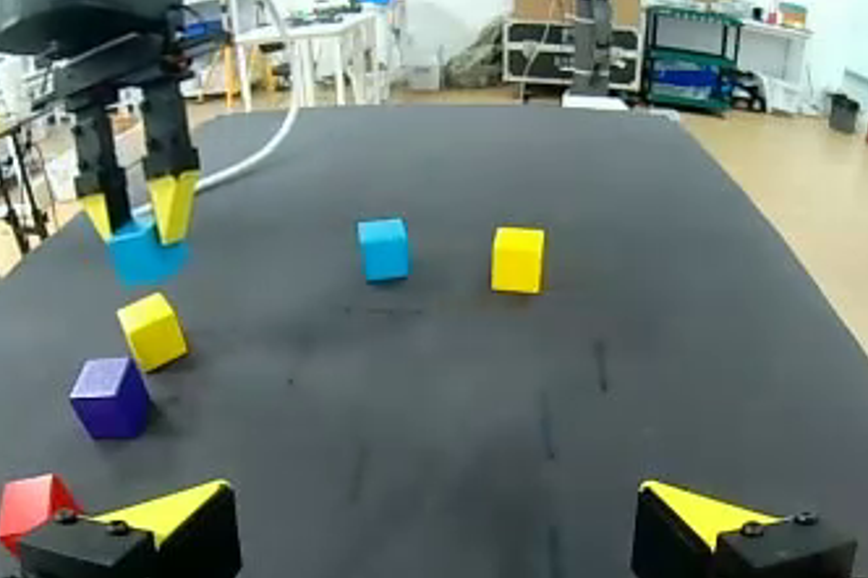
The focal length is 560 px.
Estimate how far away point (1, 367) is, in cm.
27.9
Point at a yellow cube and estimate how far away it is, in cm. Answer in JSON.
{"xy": [521, 260], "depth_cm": 34.0}
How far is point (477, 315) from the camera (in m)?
0.329
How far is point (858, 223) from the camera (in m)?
2.149
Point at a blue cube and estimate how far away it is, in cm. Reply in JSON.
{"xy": [380, 249], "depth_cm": 35.1}
